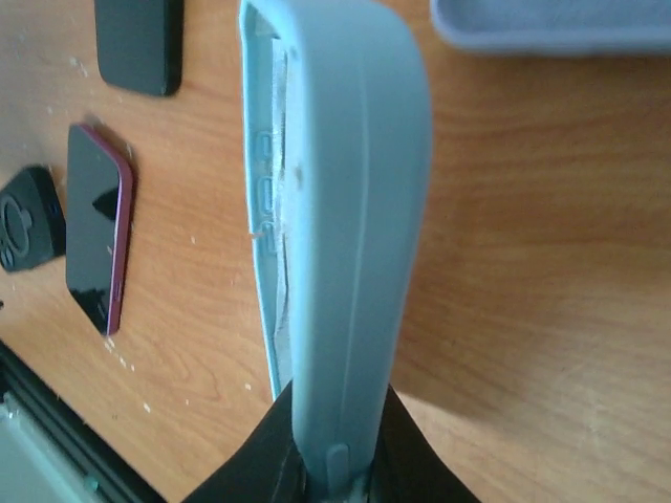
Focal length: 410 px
Query: Is the light blue case @ (337, 84) left or right of the gripper, and by how much?
Result: 1 mm left
Query: How far are the pincers' tips from the phone @ (99, 173)?
Result: 234 mm
Query: From this vantage point, how far off is the light blue case @ (337, 84)?
Result: 45 mm
